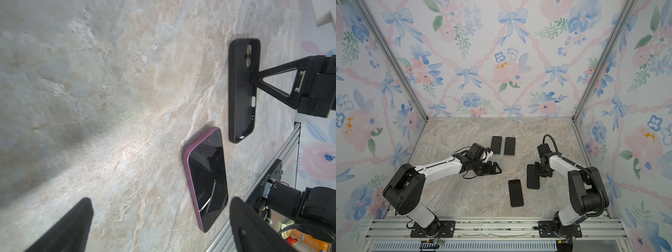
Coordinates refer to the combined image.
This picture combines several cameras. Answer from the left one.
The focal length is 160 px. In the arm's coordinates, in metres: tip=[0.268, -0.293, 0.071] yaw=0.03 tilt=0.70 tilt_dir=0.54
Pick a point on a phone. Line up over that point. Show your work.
Phone: pixel (206, 178)
Where the gripper would land: (119, 167)
Error right in the image ~ 0.121 m
Error up in the image ~ -0.046 m
Image right, in the arm's axes = (cos(yaw), sin(yaw)) = (cos(0.03), sin(0.03)) = (1.000, 0.030)
Image up, in the arm's axes = (-sin(yaw), cos(yaw)) = (-0.030, 1.000)
Move = error right * image right + error up * image up = 0.121 * (1.000, 0.030) + (-0.046) * (-0.030, 1.000) = (0.122, -0.042) m
Goal = tip + move = (0.268, -0.293) + (0.122, -0.042) = (0.390, -0.335) m
Distance to move = sqrt(0.122**2 + (-0.042)**2) = 0.129 m
Lined up before moving (within 0.02 m)? 0.129 >= 0.02, so no
